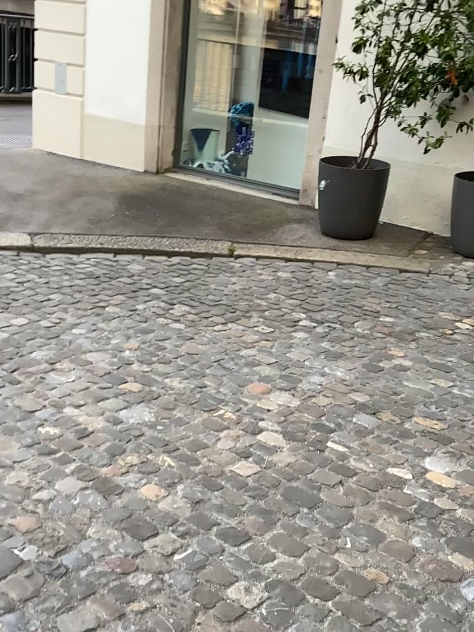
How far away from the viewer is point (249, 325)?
14.4ft

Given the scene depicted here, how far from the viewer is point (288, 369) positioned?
3839 millimetres

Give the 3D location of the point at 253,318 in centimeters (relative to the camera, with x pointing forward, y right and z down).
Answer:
(450, 9, 1)

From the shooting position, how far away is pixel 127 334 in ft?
13.7

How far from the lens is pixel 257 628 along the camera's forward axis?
2.14m

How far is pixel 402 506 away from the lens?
2.74 metres

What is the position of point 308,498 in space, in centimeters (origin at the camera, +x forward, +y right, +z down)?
(276, 24, 61)

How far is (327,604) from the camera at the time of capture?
88.3 inches

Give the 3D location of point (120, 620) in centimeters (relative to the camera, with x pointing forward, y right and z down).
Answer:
(214, -30, 79)

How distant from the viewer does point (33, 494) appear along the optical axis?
106 inches

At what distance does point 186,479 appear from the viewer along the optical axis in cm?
284

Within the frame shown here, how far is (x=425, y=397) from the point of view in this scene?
3.63 metres
